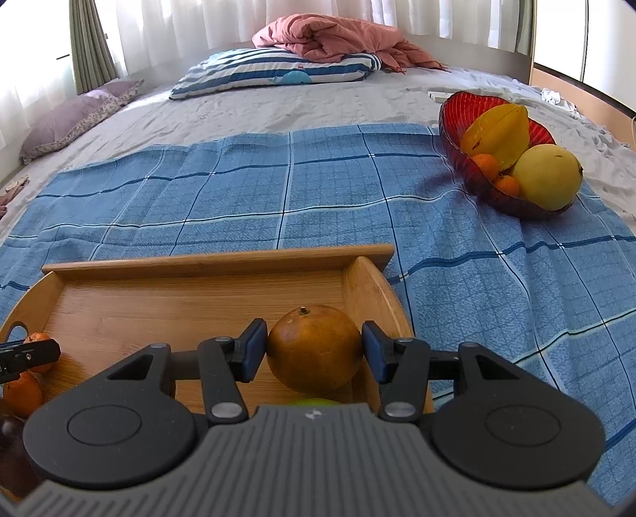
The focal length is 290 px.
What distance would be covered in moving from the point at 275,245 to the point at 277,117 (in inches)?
15.31

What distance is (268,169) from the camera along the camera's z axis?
0.368 metres

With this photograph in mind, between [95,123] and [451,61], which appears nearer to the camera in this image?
[95,123]

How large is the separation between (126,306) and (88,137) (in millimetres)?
919

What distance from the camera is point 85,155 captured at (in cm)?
59.8

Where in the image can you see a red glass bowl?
[458,131]

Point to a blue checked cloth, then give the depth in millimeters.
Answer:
(278, 199), 321 millimeters

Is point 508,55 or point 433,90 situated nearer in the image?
point 433,90

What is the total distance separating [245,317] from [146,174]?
320mm

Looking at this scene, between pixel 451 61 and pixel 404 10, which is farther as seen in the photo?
pixel 451 61

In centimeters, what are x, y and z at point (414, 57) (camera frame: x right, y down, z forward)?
(42.7, -83.8, 101.5)

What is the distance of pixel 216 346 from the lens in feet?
0.301

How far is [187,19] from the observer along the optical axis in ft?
3.311

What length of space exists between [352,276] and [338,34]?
861 millimetres

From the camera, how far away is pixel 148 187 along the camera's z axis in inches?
14.21

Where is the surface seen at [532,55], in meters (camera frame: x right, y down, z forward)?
(1.095, -0.996, 0.923)

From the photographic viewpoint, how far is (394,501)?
32mm

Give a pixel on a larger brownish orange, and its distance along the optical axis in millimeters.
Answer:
(314, 348), 118 millimeters

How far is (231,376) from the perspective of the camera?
7.2 cm

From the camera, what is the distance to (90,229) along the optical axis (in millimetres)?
298
